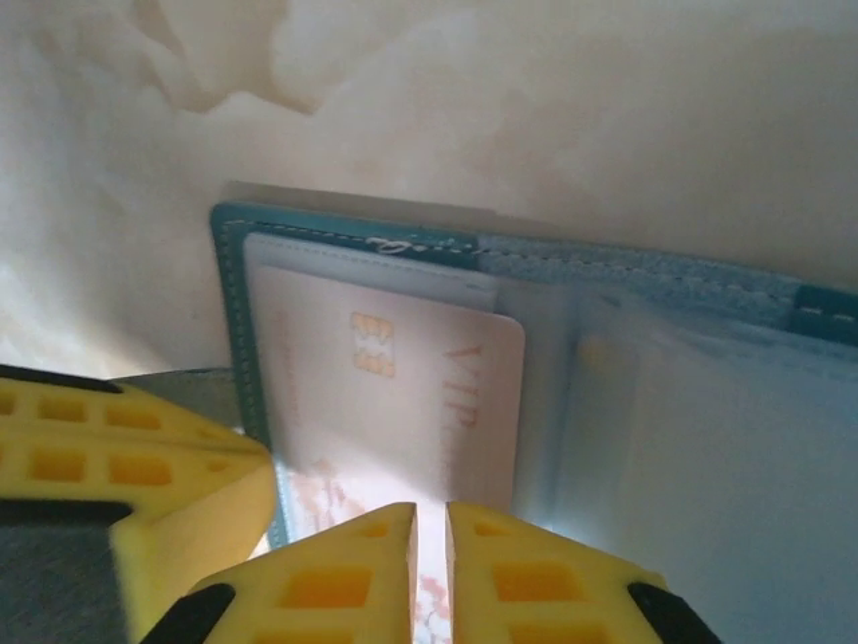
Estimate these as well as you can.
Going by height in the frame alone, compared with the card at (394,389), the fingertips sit lower.
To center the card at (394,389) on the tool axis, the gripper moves 0.7 cm left and 1.8 cm up.
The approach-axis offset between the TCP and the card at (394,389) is 1.7 cm.
